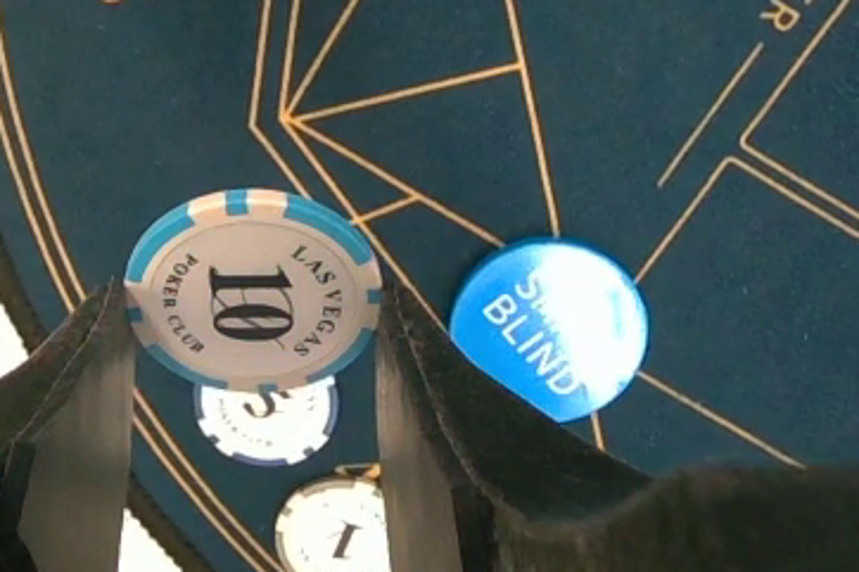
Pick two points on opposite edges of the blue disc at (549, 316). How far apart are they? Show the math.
Actual span ≈ 5.0 cm
Edge pixels: (477, 266), (635, 376)
Apparent span = √((635 − 477)² + (376 − 266)²) = 193 px
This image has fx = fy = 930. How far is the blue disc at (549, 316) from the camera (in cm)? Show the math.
Depth = focal length × actual span ÷ apparent span = 930 × 5.0 ÷ 193 = 24.1 cm
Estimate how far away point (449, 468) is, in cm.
7.7
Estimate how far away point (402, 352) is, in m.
0.111
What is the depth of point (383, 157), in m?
0.236
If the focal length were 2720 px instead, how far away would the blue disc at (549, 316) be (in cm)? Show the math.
Depth = focal length × actual span ÷ apparent span = 2720 × 5.0 ÷ 193 = 70.5 cm
